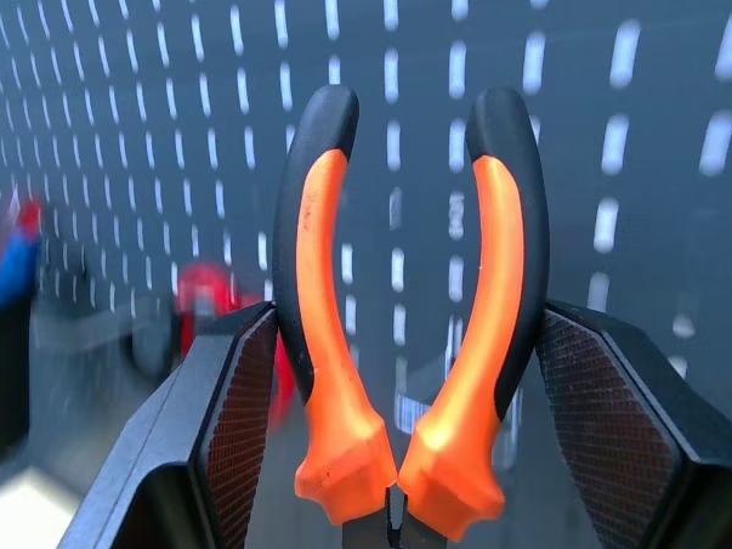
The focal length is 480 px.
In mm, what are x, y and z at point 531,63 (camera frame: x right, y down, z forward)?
(48, -61, 137)

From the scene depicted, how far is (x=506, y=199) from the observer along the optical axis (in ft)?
0.29

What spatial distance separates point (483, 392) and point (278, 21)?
0.15 meters

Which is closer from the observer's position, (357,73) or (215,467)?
(215,467)

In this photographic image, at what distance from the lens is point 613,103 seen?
5.19 inches

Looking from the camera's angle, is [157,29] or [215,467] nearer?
[215,467]

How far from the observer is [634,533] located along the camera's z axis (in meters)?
0.07

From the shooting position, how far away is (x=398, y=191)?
16.3cm

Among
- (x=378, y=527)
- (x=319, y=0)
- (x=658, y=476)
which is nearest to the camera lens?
(x=658, y=476)

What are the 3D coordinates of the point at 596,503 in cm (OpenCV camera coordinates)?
(3.6, 3.6, 7.5)

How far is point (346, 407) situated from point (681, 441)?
0.05 m

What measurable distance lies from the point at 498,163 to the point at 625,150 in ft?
0.21

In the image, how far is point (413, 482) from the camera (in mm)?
81

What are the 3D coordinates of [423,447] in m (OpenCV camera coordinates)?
(0.010, 0.029, 0.080)

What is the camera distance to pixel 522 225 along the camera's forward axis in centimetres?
8.8

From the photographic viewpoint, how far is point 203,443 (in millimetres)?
61

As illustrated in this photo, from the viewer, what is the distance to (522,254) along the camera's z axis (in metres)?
0.09

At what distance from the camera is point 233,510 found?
0.224 ft

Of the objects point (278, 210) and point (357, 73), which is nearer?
point (278, 210)

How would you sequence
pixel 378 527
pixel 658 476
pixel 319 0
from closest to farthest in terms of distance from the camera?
1. pixel 658 476
2. pixel 378 527
3. pixel 319 0

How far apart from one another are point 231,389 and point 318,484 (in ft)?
0.09

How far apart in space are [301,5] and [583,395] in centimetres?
15.1
